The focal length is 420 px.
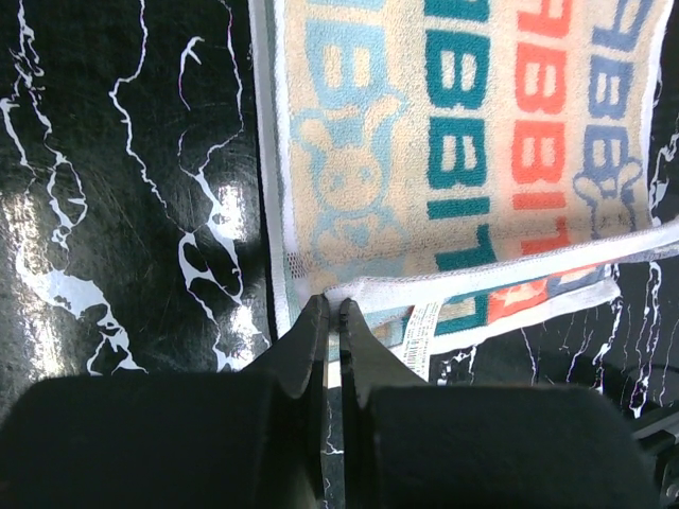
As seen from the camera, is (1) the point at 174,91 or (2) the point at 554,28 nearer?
(1) the point at 174,91

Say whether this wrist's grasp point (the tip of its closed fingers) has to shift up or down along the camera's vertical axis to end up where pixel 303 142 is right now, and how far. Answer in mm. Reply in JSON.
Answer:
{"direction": "up", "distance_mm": 69}

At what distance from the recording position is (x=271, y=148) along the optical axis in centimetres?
17.5

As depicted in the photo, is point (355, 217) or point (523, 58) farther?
point (523, 58)

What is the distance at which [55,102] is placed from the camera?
0.472ft

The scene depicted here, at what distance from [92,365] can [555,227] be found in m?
0.252

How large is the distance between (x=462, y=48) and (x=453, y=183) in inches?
2.60

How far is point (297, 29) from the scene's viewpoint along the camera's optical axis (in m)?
0.168

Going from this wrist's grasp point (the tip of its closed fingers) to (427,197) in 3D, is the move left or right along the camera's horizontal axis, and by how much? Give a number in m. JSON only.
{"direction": "right", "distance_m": 0.045}

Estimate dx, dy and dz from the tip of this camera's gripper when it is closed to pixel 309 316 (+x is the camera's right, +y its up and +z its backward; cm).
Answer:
(-0.7, 0.2, 2.9)

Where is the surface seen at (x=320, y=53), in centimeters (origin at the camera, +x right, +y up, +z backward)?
(-0.8, 8.6, -17.3)

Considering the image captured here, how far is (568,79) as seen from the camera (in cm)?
23.7

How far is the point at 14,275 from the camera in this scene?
0.484ft

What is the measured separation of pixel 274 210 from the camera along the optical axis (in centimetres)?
18.2

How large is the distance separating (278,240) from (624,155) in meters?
0.239

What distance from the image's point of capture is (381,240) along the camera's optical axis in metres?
0.199

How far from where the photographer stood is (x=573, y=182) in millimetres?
252

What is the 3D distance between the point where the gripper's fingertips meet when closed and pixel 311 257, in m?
0.044

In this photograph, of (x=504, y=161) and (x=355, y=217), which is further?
(x=504, y=161)

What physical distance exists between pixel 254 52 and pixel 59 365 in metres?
0.146

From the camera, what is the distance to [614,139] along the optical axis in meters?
0.264

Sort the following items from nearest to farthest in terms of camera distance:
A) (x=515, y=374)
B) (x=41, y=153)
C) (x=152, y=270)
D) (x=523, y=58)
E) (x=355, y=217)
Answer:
1. (x=41, y=153)
2. (x=152, y=270)
3. (x=355, y=217)
4. (x=523, y=58)
5. (x=515, y=374)

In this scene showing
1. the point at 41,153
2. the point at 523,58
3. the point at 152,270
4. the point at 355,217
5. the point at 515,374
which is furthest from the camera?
the point at 515,374

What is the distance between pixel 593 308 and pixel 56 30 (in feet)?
1.148

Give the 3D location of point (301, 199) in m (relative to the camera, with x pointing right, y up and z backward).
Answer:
(-0.017, 0.026, -0.181)

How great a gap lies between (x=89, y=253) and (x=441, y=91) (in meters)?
0.172

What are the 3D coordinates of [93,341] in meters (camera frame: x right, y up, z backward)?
(-0.098, -0.033, -0.163)
